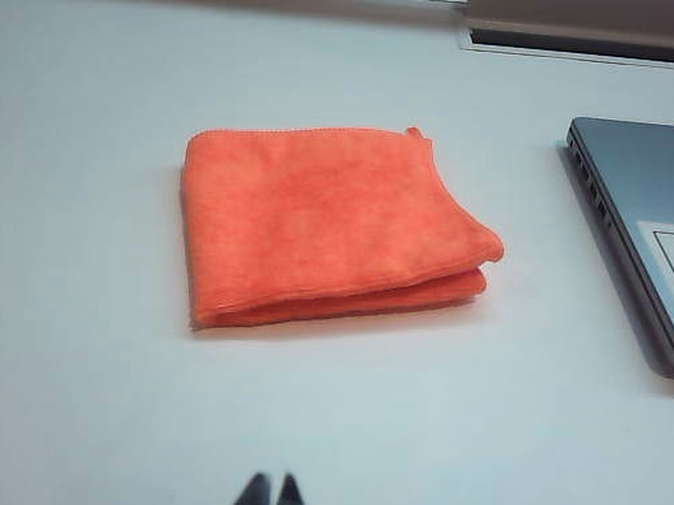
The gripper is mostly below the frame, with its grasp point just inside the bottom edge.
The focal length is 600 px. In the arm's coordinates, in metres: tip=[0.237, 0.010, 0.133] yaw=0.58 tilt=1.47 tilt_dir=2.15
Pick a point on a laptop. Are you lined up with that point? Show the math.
Laptop: pixel (665, 188)
Going straight down, the gripper lands: below the image
Error right in the image ≈ 0.212 m
Error up in the image ≈ 0.270 m
Image right, in the arm's axes = (cos(yaw), sin(yaw)) = (cos(0.58), sin(0.58)) = (0.836, 0.548)
Image up, in the arm's axes = (-sin(yaw), cos(yaw)) = (-0.548, 0.836)
Move = error right · image right + error up · image up = 0.212 · (0.836, 0.548) + 0.270 · (-0.548, 0.836) = (0.029, 0.342) m
Target = tip + move = (0.237, 0.010) + (0.029, 0.342) = (0.266, 0.352) m
Length of the move = √(0.029² + 0.342²) = 0.343 m
Lined up (within 0.02 m)? 0.343 ≥ 0.02, so no
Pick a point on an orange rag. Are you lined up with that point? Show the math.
Orange rag: pixel (314, 222)
Going straight down, the gripper lands: below the image
Error right in the image ≈ 0.002 m
Error up in the image ≈ 0.213 m
Image right, in the arm's axes = (cos(yaw), sin(yaw)) = (cos(0.58), sin(0.58)) = (0.836, 0.548)
Image up, in the arm's axes = (-sin(yaw), cos(yaw)) = (-0.548, 0.836)
Move = error right · image right + error up · image up = 0.002 · (0.836, 0.548) + 0.213 · (-0.548, 0.836) = (-0.115, 0.179) m
Target = tip + move = (0.237, 0.010) + (-0.115, 0.179) = (0.122, 0.189) m
Length of the move = √((-0.115)² + 0.179²) = 0.213 m
Lined up (within 0.02 m)? 0.213 ≥ 0.02, so no
